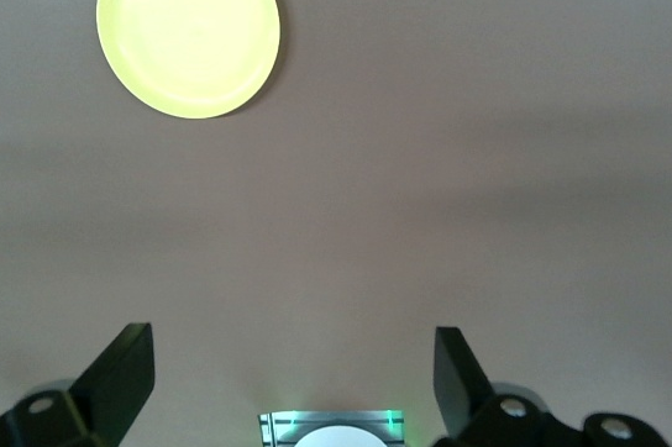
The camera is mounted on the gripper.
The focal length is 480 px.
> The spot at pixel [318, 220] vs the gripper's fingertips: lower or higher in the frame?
Higher
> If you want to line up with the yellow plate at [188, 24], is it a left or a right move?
Left
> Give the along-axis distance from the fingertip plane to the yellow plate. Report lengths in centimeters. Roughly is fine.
35 cm
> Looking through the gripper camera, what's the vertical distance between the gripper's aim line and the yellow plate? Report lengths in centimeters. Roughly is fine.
17 cm up
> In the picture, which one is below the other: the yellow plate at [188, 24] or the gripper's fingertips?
The gripper's fingertips
